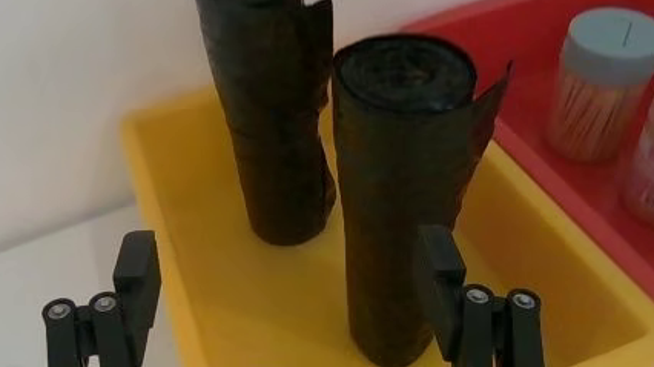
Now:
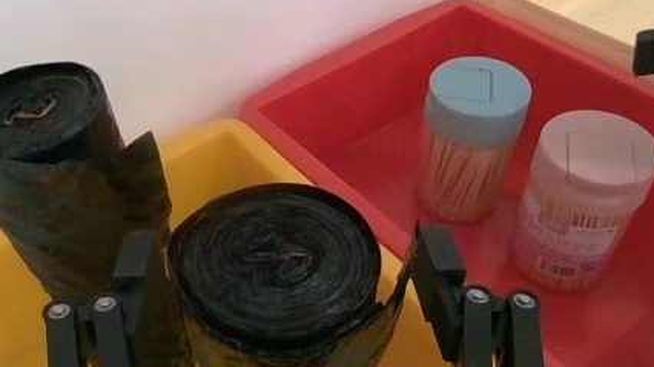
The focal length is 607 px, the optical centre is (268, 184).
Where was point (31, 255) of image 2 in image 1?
[229, 88]
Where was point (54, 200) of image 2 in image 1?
[256, 39]
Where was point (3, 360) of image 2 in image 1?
[181, 197]
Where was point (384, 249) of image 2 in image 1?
[497, 145]
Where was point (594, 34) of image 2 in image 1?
out of view
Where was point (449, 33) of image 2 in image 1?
out of view
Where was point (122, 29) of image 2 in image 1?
out of view
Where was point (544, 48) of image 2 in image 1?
out of view
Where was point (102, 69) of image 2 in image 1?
out of view
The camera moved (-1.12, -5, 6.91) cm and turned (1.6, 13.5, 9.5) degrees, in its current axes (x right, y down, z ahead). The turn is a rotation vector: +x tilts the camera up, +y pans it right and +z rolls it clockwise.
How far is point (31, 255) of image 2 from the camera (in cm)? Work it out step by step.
In image 1: (229, 88)
Lens distortion: small
With the camera's turn undone = (229, 88) rotated by (-1.6, -13.5, -9.5) degrees = (67, 121)
Disparity in y = 121 - 255 = -134 px
Pixels from centre = 121 - 184 = -63 px
Depth = (focal length * move down - pixels from centre * move ahead) / disparity = (607 * (-5) - (-63) * 6.91) / (-134) = (-3035 - (-435.33)) / (-134) = -2599.67 / (-134) = 19.4 cm
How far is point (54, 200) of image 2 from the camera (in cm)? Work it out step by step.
In image 1: (256, 39)
Lens distortion: small
With the camera's turn undone = (256, 39) rotated by (-1.6, -13.5, -9.5) degrees = (87, 68)
Disparity in y = 68 - 200 = -132 px
Pixels from centre = 68 - 184 = -116 px
Depth = (focal length * move down - pixels from centre * move ahead) / disparity = (607 * (-5) - (-116) * 6.91) / (-132) = (-3035 - (-801.56)) / (-132) = -2233.44 / (-132) = 16.9 cm
